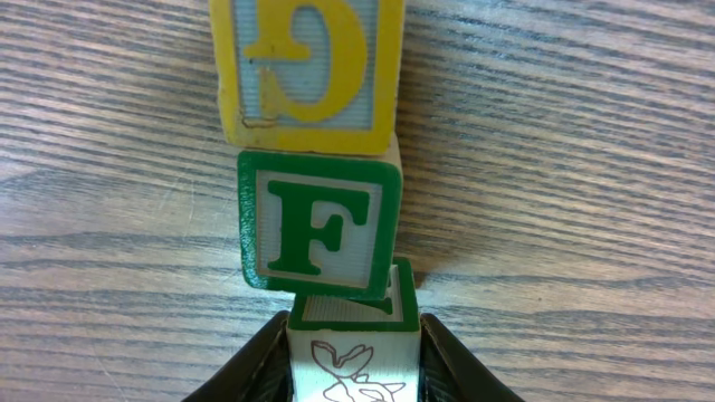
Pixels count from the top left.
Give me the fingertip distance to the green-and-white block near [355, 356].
Distance is 0.014 m.
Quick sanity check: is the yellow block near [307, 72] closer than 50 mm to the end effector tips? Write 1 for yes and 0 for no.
0
